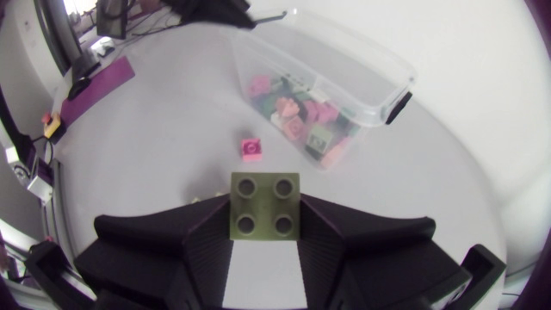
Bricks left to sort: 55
When you look at this picture and think about how far things are from the camera, which would you say is nearer, the spot at (163, 143) or the olive-green brick seen at (264, 207)?
=> olive-green brick seen at (264, 207)
what is distance of the spot at (201, 178) to the camera
In inches, please. Just the number.
=> 12.0
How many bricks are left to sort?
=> 55 bricks
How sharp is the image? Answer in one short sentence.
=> The image is rather soft and low in detail, especially in the background.
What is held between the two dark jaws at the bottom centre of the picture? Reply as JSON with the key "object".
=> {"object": "olive-green toy brick"}
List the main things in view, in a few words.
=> Gripper jaws, toy bricks, clear plastic bin, white table
Could you tell me how far apart the olive-green brick seen at (264, 207) and the spot at (288, 32) really are, in inches? Just the number.
=> 15.7
